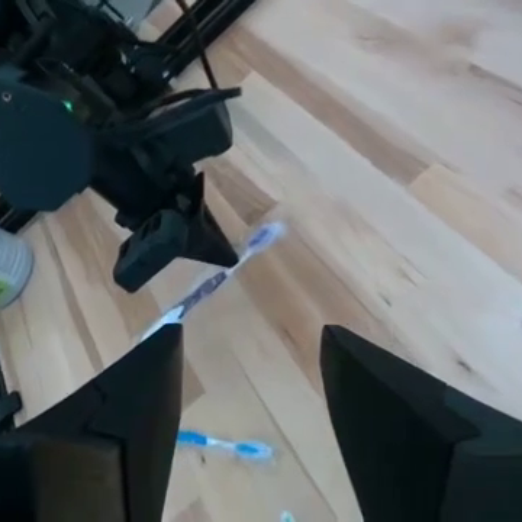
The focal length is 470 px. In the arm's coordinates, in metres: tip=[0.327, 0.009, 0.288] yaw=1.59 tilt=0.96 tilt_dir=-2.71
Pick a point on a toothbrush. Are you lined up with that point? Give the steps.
Toothbrush: pixel (251, 450)
Going straight down, the gripper lands at: (431, 460)
Error right in the image ≈ -0.140 m
Error up in the image ≈ 0.015 m
Image right, in the arm's axes = (cos(yaw), sin(yaw)) = (cos(1.59), sin(1.59)) = (-0.019, 1.000)
Image up, in the arm's axes = (-sin(yaw), cos(yaw)) = (-1.000, -0.019)
Move = error right * image right + error up * image up = -0.140 * (-0.019, 1.000) + 0.015 * (-1.000, -0.019) = (-0.012, -0.140) m
Target = tip + move = (0.327, 0.009) + (-0.012, -0.140) = (0.315, -0.131) m
Length of the move = sqrt((-0.012)^2 + (-0.140)^2) = 0.141 m
Lined up (within 0.02 m)? 0.141 >= 0.02, so no
